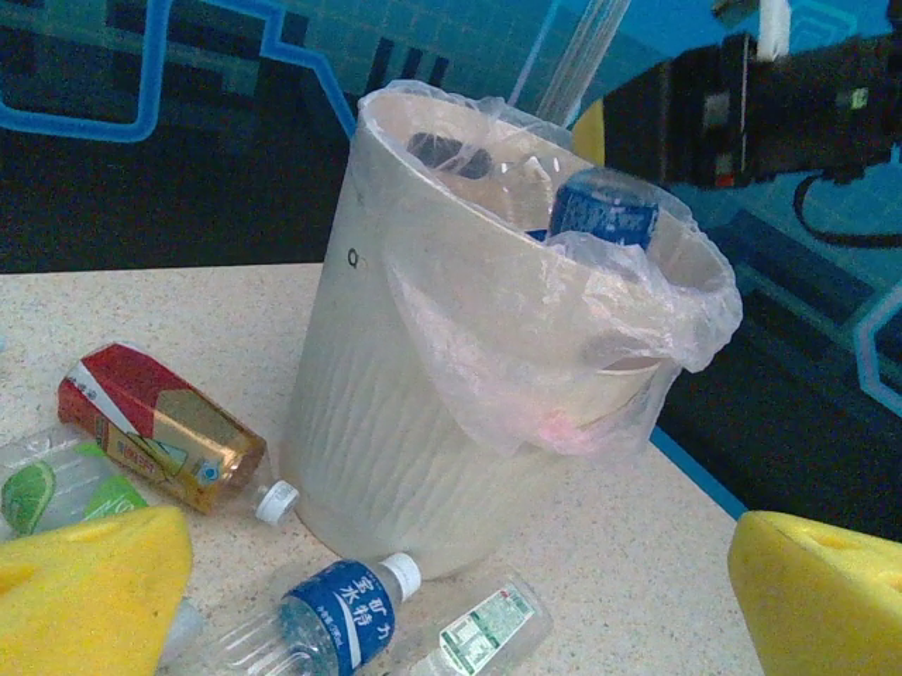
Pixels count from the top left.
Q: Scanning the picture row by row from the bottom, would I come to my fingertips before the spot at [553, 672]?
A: no
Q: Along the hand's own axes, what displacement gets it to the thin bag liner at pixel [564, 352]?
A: 52 millimetres to the right, then 57 millimetres down, then 172 millimetres forward
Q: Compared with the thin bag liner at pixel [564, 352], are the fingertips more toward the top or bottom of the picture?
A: bottom
